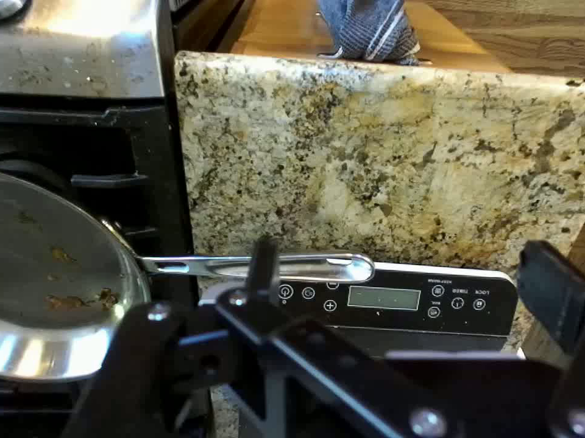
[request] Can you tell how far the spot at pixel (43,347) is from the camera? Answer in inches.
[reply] 19.4 inches
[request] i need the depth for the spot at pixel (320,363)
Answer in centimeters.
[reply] 8.5 centimeters
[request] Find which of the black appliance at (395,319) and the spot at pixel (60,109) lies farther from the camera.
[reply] the black appliance at (395,319)
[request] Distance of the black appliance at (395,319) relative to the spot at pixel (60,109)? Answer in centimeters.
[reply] 37.2 centimeters
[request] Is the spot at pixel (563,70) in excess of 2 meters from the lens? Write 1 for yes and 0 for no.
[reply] 0
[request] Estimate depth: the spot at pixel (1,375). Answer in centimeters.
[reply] 47.8 centimeters
